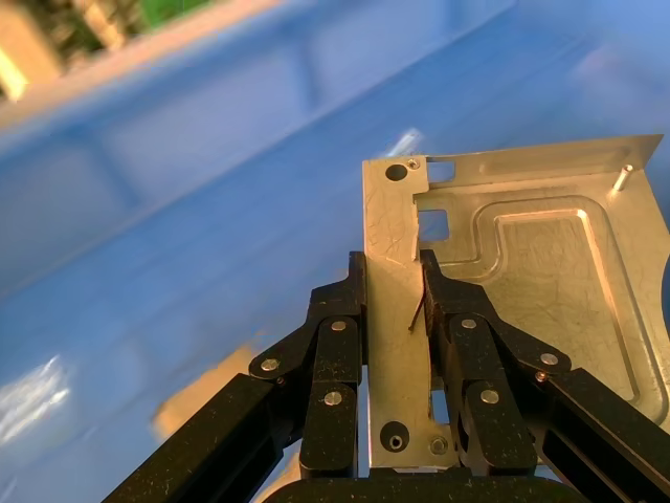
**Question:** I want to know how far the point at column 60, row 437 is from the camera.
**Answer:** In this image, the depth of the point at column 60, row 437 is roughly 0.243 metres.

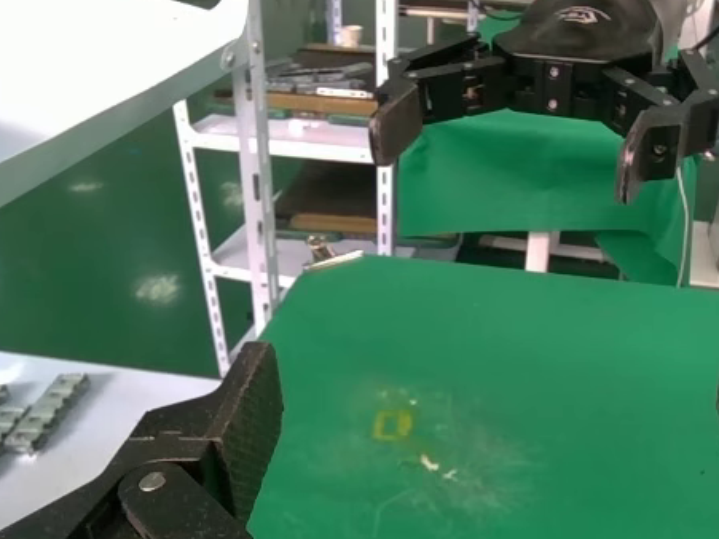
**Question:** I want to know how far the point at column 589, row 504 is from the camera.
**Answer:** In this image, the depth of the point at column 589, row 504 is roughly 0.484 metres.

